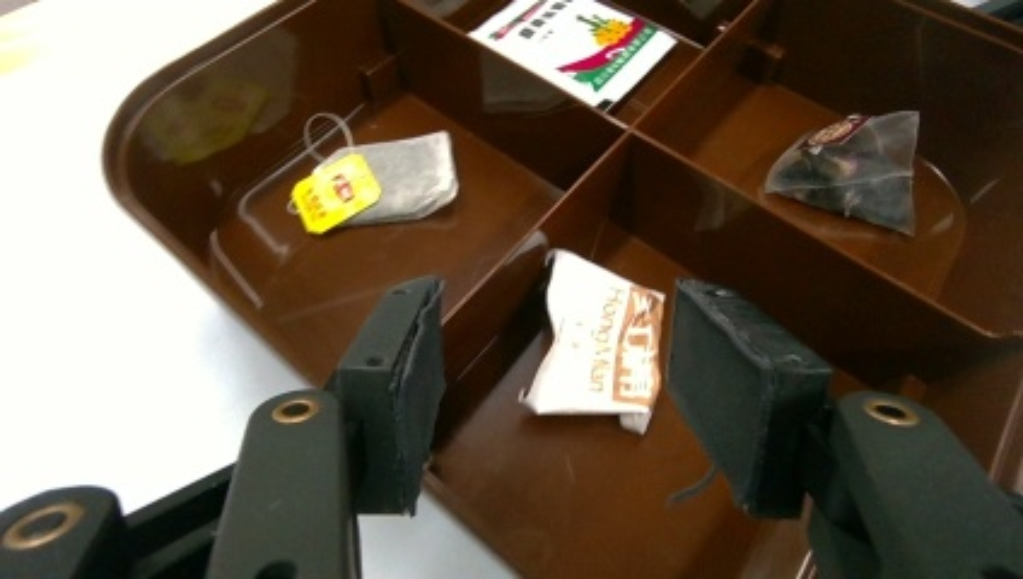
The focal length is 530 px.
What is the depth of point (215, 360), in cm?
18.7
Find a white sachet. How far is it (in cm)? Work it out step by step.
Position in the image: (599, 348)
Opposite edges: (585, 414), (615, 272)
Span in the image = √((615 - 585)² + (414 - 272)²) = 145 px
True span ≈ 4.9 cm
Distance from the camera = focal length × true span / span in the image = 530 × 4.9 / 145 = 17.9 cm
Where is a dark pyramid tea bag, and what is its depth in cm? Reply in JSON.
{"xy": [850, 170], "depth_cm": 20.3}
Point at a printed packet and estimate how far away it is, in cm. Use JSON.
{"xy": [580, 42], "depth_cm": 25.2}
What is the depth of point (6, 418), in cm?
17.5
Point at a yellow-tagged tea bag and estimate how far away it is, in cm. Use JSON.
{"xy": [387, 182], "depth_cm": 20.9}
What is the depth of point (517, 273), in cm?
16.2
